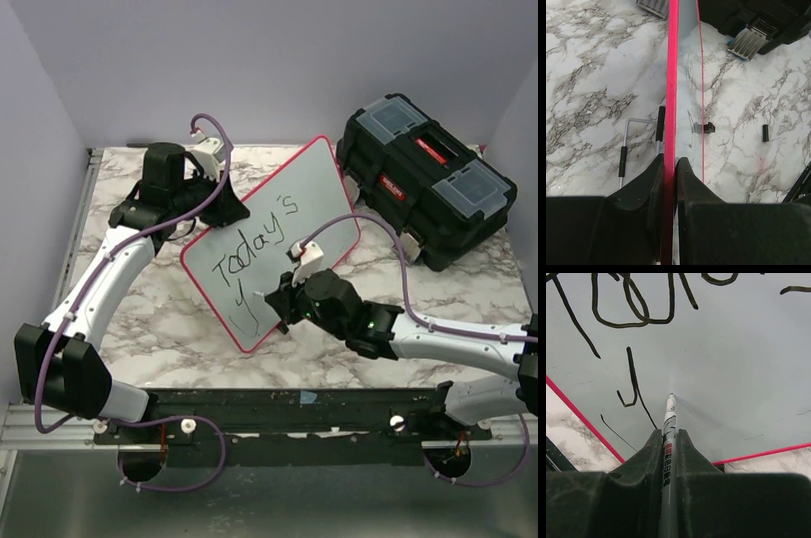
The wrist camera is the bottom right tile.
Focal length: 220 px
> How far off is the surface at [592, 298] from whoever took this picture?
0.139 meters
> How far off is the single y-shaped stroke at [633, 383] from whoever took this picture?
0.183 meters
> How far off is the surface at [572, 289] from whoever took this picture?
0.136 meters
